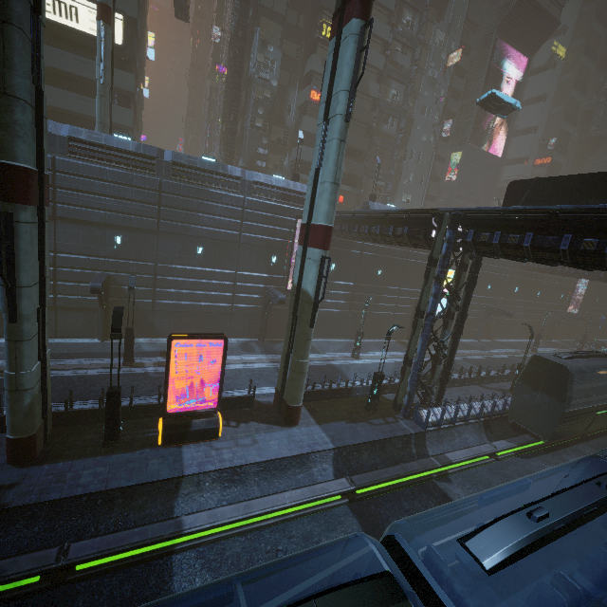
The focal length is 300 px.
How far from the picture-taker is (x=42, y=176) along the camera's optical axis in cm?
987

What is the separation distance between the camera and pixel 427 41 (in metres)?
40.5

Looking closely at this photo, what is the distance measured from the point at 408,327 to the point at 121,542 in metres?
32.0

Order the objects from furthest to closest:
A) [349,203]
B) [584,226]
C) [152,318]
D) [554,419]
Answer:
[349,203] → [152,318] → [554,419] → [584,226]

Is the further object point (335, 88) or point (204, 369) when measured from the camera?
point (204, 369)

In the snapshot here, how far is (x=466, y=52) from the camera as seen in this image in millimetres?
45906

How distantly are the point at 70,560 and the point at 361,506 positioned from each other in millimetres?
10100

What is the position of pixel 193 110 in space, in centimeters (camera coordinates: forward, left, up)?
(6331, 2285, 4026)

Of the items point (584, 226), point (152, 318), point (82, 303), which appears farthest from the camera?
point (152, 318)

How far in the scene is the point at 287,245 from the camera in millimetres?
26438

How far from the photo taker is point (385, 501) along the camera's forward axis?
13344 mm

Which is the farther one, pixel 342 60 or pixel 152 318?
pixel 152 318

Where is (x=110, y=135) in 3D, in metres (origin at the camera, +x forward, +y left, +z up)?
(20.36, 12.95, 11.29)

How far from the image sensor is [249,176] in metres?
24.5

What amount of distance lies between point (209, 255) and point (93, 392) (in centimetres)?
1233

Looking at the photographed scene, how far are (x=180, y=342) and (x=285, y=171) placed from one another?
2431 cm

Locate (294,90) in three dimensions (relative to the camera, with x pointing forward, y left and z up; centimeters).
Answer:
(3528, 105, 2475)

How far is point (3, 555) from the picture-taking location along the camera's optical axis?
891 centimetres

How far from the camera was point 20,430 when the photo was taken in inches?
415

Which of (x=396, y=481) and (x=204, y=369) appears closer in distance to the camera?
(x=396, y=481)

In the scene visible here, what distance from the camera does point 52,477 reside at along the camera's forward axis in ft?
34.9

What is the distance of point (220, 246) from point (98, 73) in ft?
45.0

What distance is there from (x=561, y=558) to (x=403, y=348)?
2499cm
